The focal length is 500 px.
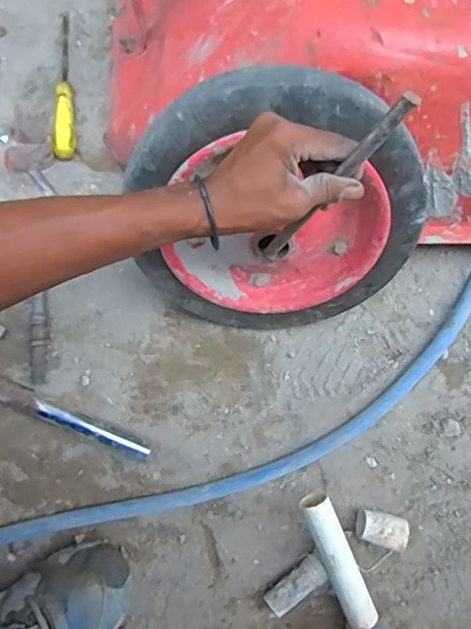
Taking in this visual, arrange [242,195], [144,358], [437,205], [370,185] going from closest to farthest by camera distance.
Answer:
[242,195], [370,185], [437,205], [144,358]

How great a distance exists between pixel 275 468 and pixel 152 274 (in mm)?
261

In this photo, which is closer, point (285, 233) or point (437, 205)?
point (285, 233)

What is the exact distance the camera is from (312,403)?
0.607 metres

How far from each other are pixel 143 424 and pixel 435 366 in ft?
1.182

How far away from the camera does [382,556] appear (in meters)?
0.586

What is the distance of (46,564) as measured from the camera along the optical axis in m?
0.527

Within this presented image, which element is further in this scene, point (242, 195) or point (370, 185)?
point (370, 185)

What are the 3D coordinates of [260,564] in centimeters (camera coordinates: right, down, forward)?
(2.7, 28.1, 57.4)

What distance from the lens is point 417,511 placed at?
595mm

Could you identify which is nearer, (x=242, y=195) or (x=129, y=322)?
(x=242, y=195)

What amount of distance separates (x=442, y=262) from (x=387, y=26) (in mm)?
316

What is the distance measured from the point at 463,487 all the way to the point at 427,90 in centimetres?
44.1

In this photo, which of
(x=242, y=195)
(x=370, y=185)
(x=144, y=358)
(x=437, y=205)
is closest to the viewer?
(x=242, y=195)

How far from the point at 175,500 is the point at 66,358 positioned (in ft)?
0.689

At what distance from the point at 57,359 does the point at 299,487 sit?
1.063ft

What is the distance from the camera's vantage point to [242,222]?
0.364 meters

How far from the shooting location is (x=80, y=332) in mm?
610

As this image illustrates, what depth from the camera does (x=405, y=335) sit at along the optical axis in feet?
2.067

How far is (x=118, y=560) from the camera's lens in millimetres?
523

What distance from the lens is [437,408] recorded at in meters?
0.615

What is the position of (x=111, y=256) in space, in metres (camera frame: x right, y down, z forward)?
(-0.087, -0.041, 0.349)

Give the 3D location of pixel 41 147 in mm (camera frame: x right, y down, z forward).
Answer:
(-241, -207, 616)
